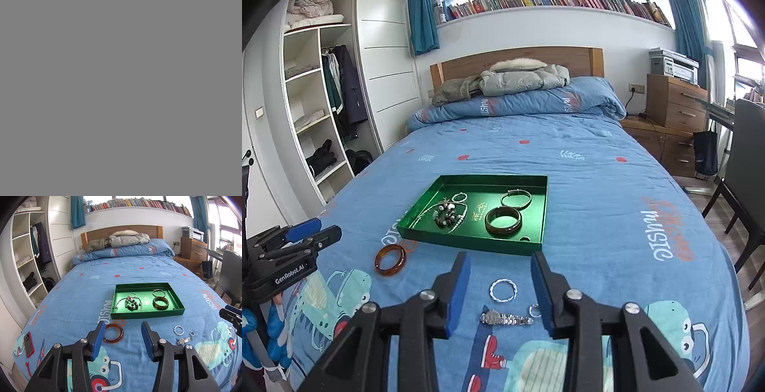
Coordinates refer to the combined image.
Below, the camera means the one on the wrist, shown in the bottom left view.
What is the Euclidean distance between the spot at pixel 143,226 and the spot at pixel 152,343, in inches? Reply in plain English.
The spot at pixel 143,226 and the spot at pixel 152,343 are 73.6 in apart.

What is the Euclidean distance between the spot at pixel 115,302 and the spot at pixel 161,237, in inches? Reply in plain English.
The spot at pixel 115,302 and the spot at pixel 161,237 are 67.0 in apart.

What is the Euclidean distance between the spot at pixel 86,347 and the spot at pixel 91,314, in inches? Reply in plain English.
The spot at pixel 86,347 and the spot at pixel 91,314 are 13.6 in apart.

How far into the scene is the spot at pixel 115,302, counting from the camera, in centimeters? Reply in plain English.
In this image, the depth of the spot at pixel 115,302 is roughly 43.8 cm.

